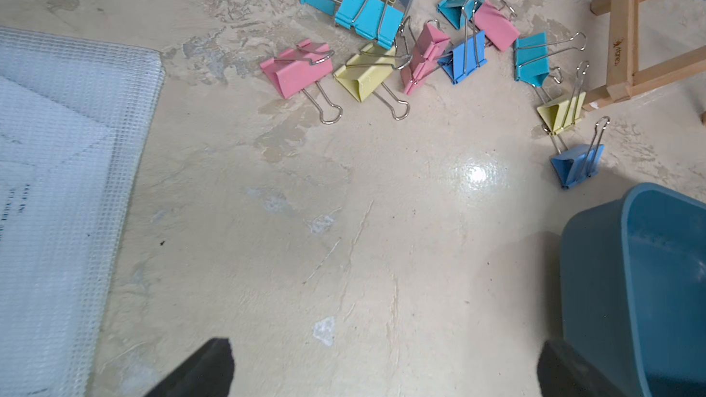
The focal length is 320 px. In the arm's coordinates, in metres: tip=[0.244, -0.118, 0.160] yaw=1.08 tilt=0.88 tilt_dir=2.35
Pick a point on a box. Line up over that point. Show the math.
Box: at (693, 290)
Where the gripper would land: (318, 323)
Offset right in the picture ≈ 0.369 m
Offset up in the picture ≈ 0.021 m
Picture right, in the arm's axes = (cos(yaw), sin(yaw)) = (cos(1.08), sin(1.08)) = (0.471, 0.882)
Picture up, in the arm's axes = (-sin(yaw), cos(yaw)) = (-0.882, 0.471)
Move = offset right × picture right + offset up × picture up = 0.369 × (0.471, 0.882) + 0.021 × (-0.882, 0.471) = (0.155, 0.335) m
New position = tip + move = (0.244, -0.118) + (0.155, 0.335) = (0.399, 0.217) m
Length of the move = √(0.155² + 0.335²) = 0.369 m
Lined up to begin with (within 0.02 m)? 0.369 ≥ 0.02, so no
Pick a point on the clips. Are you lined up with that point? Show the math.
Clips: at (429, 54)
Where the gripper would land: (318, 323)
Offset right in the picture ≈ 0.066 m
Offset up in the picture ≈ 0.187 m
Picture right, in the arm's axes = (cos(yaw), sin(yaw)) = (cos(1.08), sin(1.08)) = (0.471, 0.882)
Picture up, in the arm's axes = (-sin(yaw), cos(yaw)) = (-0.882, 0.471)
Move = offset right × picture right + offset up × picture up = 0.066 × (0.471, 0.882) + 0.187 × (-0.882, 0.471) = (-0.134, 0.146) m
New position = tip + move = (0.244, -0.118) + (-0.134, 0.146) = (0.110, 0.028) m
Length of the move = √((-0.134)² + 0.146²) = 0.198 m
Lined up (within 0.02 m)? 0.198 ≥ 0.02, so no
